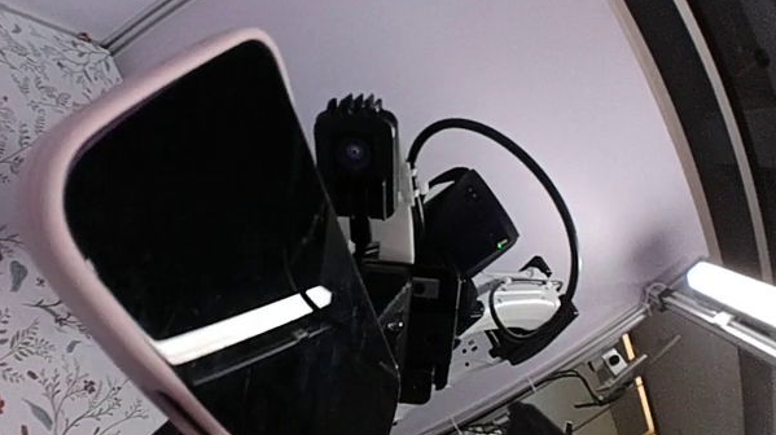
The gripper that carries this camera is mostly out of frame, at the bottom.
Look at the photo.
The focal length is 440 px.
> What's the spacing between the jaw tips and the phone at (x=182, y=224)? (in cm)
That's about 6.2cm.
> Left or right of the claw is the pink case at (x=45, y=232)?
Hmm, left.
